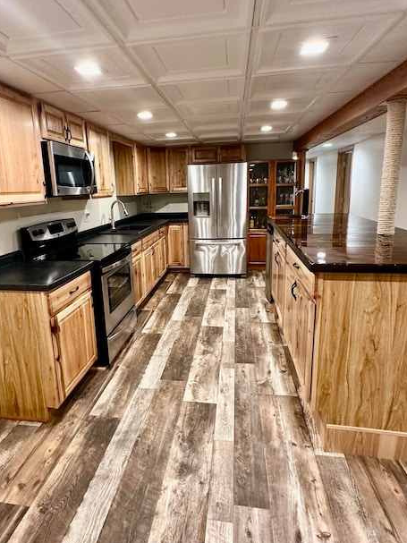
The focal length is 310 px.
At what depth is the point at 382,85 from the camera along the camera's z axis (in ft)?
7.17

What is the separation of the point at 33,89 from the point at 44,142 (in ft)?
1.19

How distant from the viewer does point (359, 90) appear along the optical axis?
8.08 feet

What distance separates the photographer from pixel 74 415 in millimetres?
2086

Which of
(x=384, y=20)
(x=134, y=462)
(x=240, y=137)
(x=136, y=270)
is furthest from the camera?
(x=240, y=137)

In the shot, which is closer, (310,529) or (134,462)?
(310,529)

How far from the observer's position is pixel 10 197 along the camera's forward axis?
1889mm

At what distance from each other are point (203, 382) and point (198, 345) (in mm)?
538

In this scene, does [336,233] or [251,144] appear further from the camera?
[251,144]

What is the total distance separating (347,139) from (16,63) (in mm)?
4936

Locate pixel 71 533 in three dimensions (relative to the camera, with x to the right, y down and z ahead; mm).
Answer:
(-584, 1132, 1381)

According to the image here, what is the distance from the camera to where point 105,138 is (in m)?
3.39

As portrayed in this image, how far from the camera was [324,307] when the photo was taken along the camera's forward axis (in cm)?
169

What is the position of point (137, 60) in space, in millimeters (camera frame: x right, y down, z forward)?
(-388, -1232, 1664)

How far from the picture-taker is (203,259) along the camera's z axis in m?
4.99

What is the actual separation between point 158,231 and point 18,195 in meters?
2.66

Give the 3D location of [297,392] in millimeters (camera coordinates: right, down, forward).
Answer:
(664, 856, 2351)

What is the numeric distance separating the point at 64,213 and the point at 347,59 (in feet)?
8.72

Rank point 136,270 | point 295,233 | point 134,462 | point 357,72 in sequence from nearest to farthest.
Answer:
point 134,462
point 357,72
point 295,233
point 136,270

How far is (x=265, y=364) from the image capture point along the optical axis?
8.74 ft

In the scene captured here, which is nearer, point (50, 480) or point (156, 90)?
point (50, 480)

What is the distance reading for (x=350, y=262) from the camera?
1.62 metres

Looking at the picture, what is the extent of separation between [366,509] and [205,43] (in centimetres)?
240
